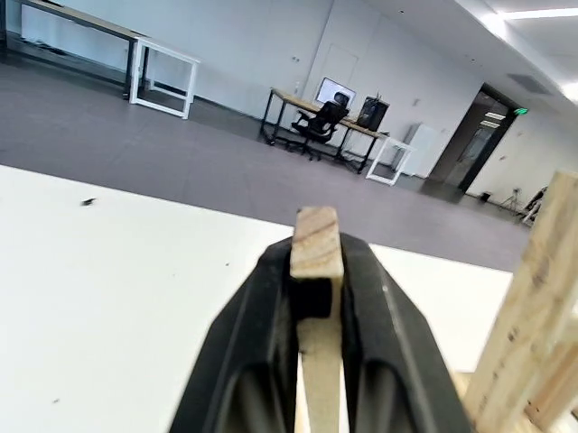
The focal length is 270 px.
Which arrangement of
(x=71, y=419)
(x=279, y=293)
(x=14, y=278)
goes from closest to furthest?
(x=279, y=293) < (x=71, y=419) < (x=14, y=278)

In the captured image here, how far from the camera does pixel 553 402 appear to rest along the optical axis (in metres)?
0.275

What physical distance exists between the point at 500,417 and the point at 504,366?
4.6 centimetres

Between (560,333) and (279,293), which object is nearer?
(279,293)

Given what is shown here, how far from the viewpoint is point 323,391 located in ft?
0.300

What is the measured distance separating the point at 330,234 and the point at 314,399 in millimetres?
59

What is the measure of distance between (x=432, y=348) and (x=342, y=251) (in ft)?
0.105

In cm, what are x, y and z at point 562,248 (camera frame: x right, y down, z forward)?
(17.8, 1.2, 18.4)

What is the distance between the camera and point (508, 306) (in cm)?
22.4

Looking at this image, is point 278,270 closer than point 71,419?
Yes

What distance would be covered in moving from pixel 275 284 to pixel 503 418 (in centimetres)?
28.1

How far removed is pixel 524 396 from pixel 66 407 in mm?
337

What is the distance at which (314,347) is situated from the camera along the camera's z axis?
78 mm

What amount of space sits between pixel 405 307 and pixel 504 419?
10.34 inches

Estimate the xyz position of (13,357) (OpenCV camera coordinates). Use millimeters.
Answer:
(-205, 91, 191)

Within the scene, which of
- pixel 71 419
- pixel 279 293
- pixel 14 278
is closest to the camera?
pixel 279 293

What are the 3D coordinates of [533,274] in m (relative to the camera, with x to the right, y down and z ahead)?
(0.175, 0.033, 0.205)

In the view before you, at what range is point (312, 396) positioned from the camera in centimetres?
9.4

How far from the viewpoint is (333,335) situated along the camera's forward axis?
0.074m

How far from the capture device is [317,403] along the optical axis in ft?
0.313

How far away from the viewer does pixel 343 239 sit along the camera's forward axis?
82mm

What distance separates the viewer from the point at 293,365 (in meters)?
0.069

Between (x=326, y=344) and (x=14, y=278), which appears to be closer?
(x=326, y=344)
